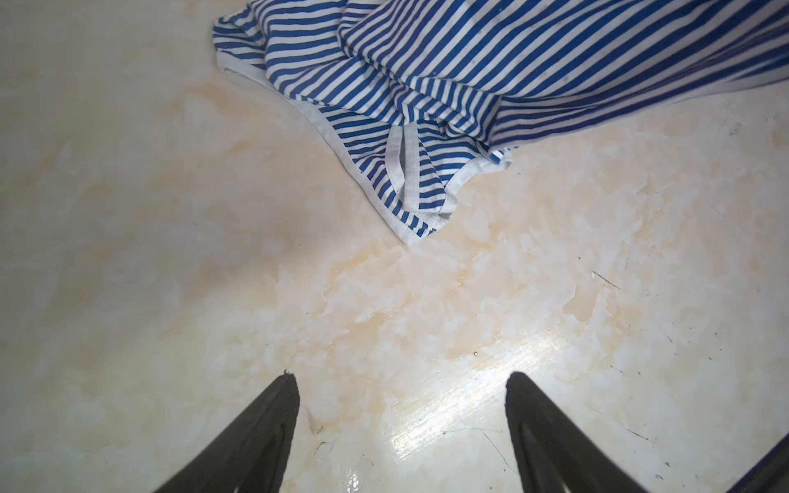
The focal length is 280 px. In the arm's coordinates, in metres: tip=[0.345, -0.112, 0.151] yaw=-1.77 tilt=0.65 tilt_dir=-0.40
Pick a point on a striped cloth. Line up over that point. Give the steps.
Striped cloth: pixel (425, 84)
Going straight down, the gripper lands at: (368, 332)
Error right in the image ≈ 0.040 m
Error up in the image ≈ 0.182 m
Image right, in the arm's axes = (cos(yaw), sin(yaw)) = (cos(-1.77), sin(-1.77)) = (-0.198, -0.980)
Image up, in the arm's axes = (-sin(yaw), cos(yaw)) = (0.980, -0.198)
Move = error right · image right + error up · image up = 0.040 · (-0.198, -0.980) + 0.182 · (0.980, -0.198) = (0.170, -0.075) m
New position = tip + move = (0.345, -0.112) + (0.170, -0.075) = (0.515, -0.187) m
Distance to move = √(0.170² + (-0.075)²) = 0.186 m
Already lined up (within 0.02 m)? 0.186 ≥ 0.02, so no
